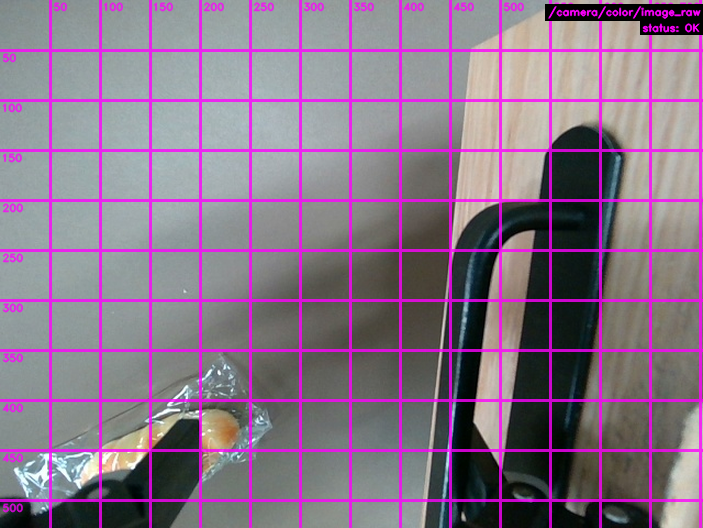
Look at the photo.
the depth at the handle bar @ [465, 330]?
0.107 m.

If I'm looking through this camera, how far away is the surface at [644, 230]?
0.098 m.

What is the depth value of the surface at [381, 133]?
0.346 m.

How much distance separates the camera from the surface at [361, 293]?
0.375 m.

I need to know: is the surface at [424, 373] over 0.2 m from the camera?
Yep.

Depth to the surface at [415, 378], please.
0.405 m.

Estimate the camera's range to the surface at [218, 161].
0.330 m.

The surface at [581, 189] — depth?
0.112 m.

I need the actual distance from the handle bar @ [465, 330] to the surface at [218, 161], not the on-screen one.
0.278 m.

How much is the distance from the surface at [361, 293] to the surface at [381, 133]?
0.135 m.

